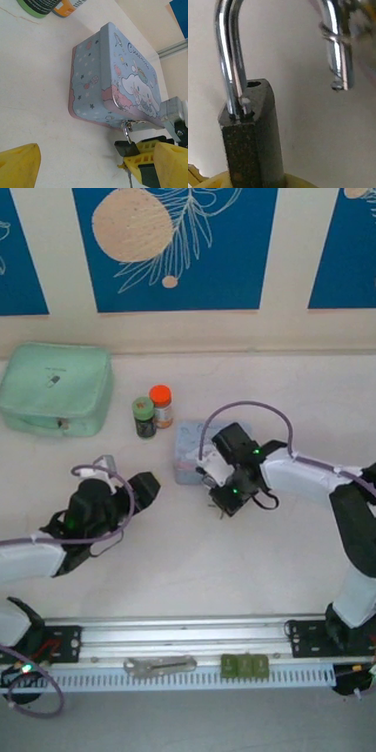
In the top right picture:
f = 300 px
> Measure the padlock at column 251, row 153 to the spot at column 214, row 95, straight line. Reply in plain English.
The real-world distance between the padlock at column 251, row 153 and the spot at column 214, row 95 is approximately 4.7cm.
> Based on this photo, what's the distance between the spot at column 352, row 133 and the spot at column 231, row 158? Reply in plain English.
As the crow flies, the spot at column 352, row 133 to the spot at column 231, row 158 is 5.8cm.
> Please identify which of the spot at column 214, row 95 and the padlock at column 251, row 153 is nearest the camera. Reply in plain English.
Of the spot at column 214, row 95 and the padlock at column 251, row 153, the shallower in depth is the padlock at column 251, row 153.
> Can you tell me which is farther away, the spot at column 329, row 140 or the spot at column 336, row 65? Reply in plain English.
Seen from the camera, of the spot at column 329, row 140 and the spot at column 336, row 65 the further one is the spot at column 329, row 140.
> Which is closer: the spot at column 352, row 133, the spot at column 231, row 158? Reply in plain English.
When the spot at column 352, row 133 and the spot at column 231, row 158 are compared by distance to the camera, the closer is the spot at column 231, row 158.
> Looking at this photo, what's the depth of the spot at column 262, row 183? Reply in plain English.
In this image, the depth of the spot at column 262, row 183 is roughly 6.9cm.
> What depth would a depth sensor at the camera report for the spot at column 321, row 123? Reply in plain English.
Measured from the camera, the spot at column 321, row 123 is 11.1cm away.
